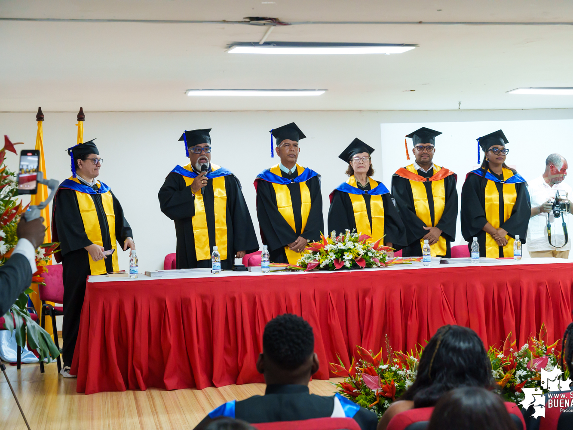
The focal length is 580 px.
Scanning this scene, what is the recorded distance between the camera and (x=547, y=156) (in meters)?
8.18

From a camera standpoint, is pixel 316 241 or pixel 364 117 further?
pixel 364 117

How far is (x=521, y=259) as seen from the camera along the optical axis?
4828 millimetres

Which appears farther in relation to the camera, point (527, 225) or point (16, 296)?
point (527, 225)

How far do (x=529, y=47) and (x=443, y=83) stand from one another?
4.94 feet

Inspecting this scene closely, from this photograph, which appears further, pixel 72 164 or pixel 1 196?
pixel 72 164

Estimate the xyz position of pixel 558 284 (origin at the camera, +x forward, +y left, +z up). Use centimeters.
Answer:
(459, -216, -55)

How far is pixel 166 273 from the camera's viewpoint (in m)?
4.24

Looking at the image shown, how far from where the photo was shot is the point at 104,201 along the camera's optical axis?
5151mm

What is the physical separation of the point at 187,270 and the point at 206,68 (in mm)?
2035

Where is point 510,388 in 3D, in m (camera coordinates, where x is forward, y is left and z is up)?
(2.61, -1.01, -0.78)

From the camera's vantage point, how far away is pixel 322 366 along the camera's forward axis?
14.1 ft

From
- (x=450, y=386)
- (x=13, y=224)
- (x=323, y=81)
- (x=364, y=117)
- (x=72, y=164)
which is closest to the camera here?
(x=450, y=386)

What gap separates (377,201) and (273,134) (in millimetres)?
1189

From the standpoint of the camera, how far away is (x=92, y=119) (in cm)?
735

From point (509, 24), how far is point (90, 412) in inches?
157

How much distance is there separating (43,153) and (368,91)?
3658 millimetres

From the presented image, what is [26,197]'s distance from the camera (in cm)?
726

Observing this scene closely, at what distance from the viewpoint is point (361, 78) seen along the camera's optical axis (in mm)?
6132

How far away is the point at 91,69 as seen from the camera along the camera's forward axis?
17.4ft

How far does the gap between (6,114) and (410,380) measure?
630 cm

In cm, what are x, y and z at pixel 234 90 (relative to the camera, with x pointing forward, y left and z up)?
(647, 58, 138)

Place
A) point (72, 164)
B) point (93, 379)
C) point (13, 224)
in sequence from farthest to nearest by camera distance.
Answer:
point (72, 164) → point (93, 379) → point (13, 224)
